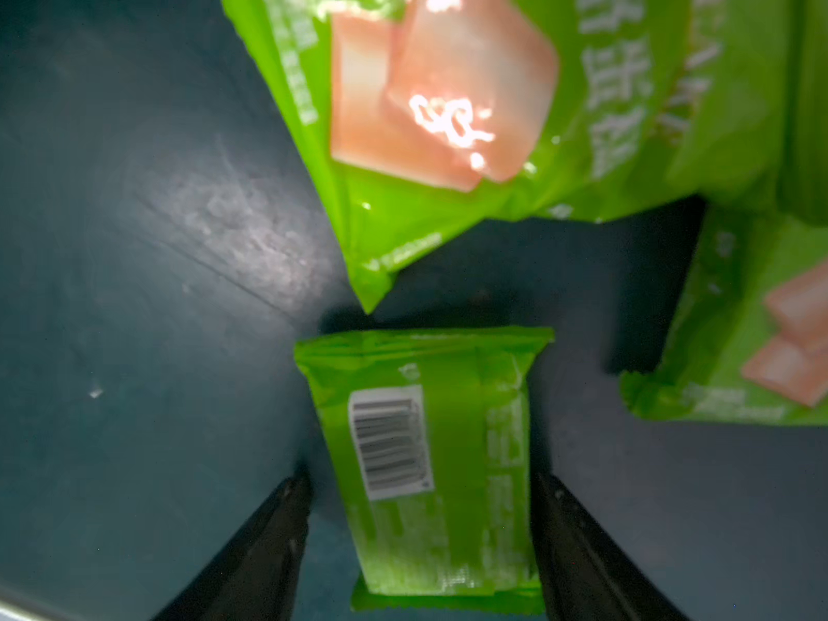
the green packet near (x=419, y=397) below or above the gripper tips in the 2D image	Above.
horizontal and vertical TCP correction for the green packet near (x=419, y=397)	2 mm to the right, 42 mm up.
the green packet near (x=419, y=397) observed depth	68 mm.
